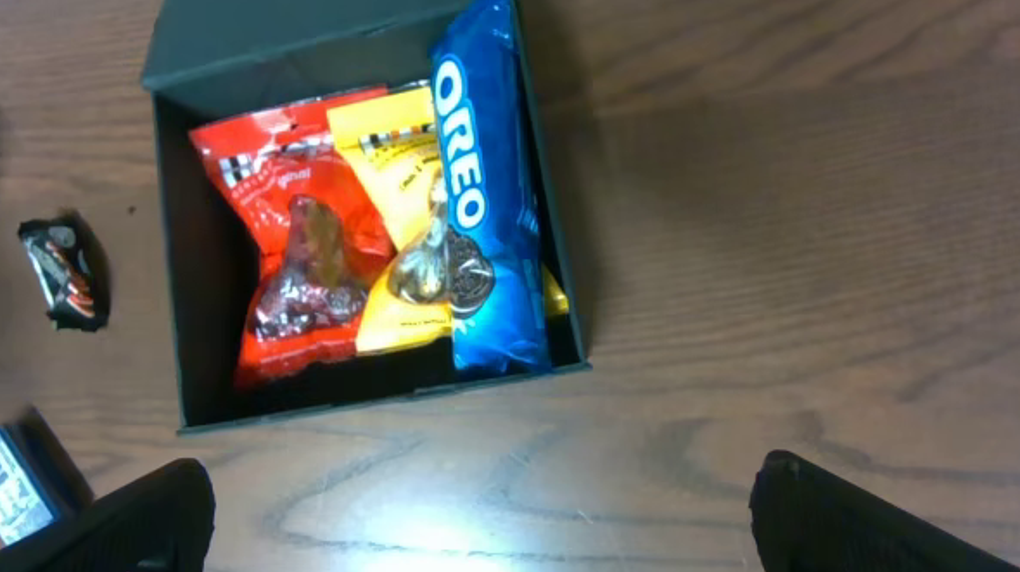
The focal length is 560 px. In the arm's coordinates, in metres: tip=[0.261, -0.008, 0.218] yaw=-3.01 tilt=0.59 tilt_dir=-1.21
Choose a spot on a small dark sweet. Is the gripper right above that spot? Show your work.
Small dark sweet: pixel (61, 247)
Going straight down, the gripper lands at: (538, 409)
Gap right in the picture ≈ -0.300 m
Gap up in the picture ≈ 0.096 m
Picture right, in the arm's axes = (cos(yaw), sin(yaw)) = (cos(-3.01), sin(-3.01)) = (-0.991, -0.131)
Picture up, in the arm's axes = (-sin(yaw), cos(yaw)) = (0.131, -0.991)
Move = gap right × picture right + gap up × picture up = -0.300 × (-0.991, -0.131) + 0.096 × (0.131, -0.991) = (0.310, -0.056) m
Target = tip + move = (0.261, -0.008) + (0.310, -0.056) = (0.571, -0.064) m
Distance to move = √(0.310² + (-0.056)²) = 0.315 m
Lined up (within 0.02 m)? 0.315 ≥ 0.02, so no
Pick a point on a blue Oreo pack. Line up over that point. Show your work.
Blue Oreo pack: pixel (500, 336)
Going straight down, the gripper lands at: (538, 409)
Gap right in the picture ≈ -0.011 m
Gap up in the picture ≈ 0.037 m
Picture right, in the arm's axes = (cos(yaw), sin(yaw)) = (cos(-3.01), sin(-3.01)) = (-0.991, -0.131)
Picture up, in the arm's axes = (-sin(yaw), cos(yaw)) = (0.131, -0.991)
Move = gap right × picture right + gap up × picture up = -0.011 × (-0.991, -0.131) + 0.037 × (0.131, -0.991) = (0.016, -0.035) m
Target = tip + move = (0.261, -0.008) + (0.016, -0.035) = (0.277, -0.043) m
Distance to move = √(0.016² + (-0.035)²) = 0.038 m
Lined up to begin with (within 0.02 m)? 0.038 ≥ 0.02, so no
